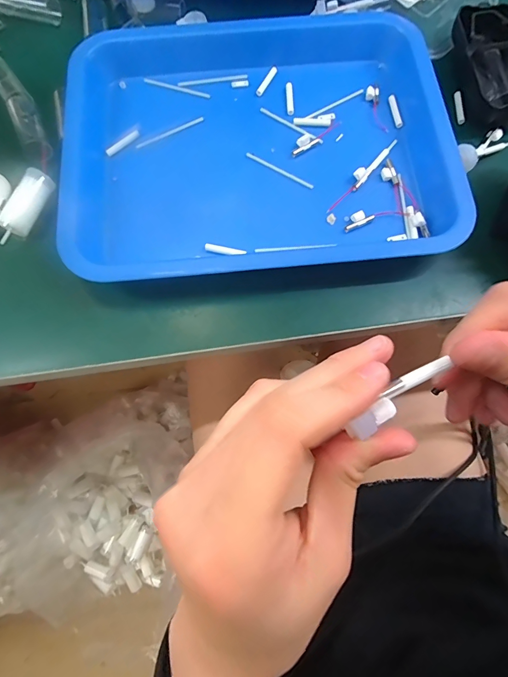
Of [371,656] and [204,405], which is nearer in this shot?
[371,656]

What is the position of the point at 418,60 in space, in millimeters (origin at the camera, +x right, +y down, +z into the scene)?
(130, -221, 286)

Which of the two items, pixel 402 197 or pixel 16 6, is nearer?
pixel 402 197

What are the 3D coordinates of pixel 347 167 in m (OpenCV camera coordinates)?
(0.074, -0.136, 0.287)

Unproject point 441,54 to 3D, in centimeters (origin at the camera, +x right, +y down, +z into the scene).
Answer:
(16.4, -25.0, 31.8)

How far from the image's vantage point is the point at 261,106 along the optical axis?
30.6 cm

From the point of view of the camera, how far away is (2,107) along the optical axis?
0.297m

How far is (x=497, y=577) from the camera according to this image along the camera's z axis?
311mm

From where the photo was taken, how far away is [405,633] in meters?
0.275

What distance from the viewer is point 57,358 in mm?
274

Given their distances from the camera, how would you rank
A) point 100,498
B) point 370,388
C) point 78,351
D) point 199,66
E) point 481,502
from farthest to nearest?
1. point 100,498
2. point 481,502
3. point 199,66
4. point 78,351
5. point 370,388

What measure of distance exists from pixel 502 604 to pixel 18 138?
52.3 cm

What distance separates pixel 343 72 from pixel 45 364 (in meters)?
0.347

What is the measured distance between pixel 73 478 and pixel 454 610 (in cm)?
63.2

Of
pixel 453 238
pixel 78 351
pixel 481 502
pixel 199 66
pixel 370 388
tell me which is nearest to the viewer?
pixel 370 388

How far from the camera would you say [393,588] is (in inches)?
12.11

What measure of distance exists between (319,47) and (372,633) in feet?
1.540

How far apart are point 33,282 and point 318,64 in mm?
298

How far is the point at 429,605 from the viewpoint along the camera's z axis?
292 millimetres

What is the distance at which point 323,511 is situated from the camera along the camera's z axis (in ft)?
0.404

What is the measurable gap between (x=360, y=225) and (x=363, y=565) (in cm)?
29.4

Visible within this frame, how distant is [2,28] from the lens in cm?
32.2

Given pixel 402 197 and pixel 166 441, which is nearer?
pixel 402 197
